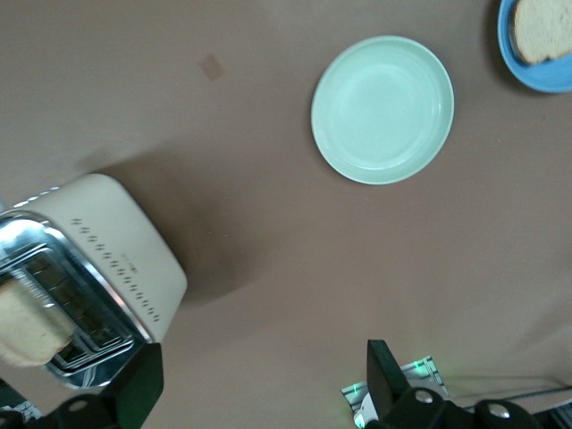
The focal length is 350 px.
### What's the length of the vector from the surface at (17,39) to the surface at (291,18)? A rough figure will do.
~370 millimetres.

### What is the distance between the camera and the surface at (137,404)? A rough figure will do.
~124 millimetres.

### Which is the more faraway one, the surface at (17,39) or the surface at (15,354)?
The surface at (17,39).

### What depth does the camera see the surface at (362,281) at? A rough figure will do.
~609 millimetres.

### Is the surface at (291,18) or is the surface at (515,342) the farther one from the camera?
The surface at (515,342).

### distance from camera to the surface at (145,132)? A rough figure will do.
~511 millimetres.

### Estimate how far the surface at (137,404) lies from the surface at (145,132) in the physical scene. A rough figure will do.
~461 millimetres.

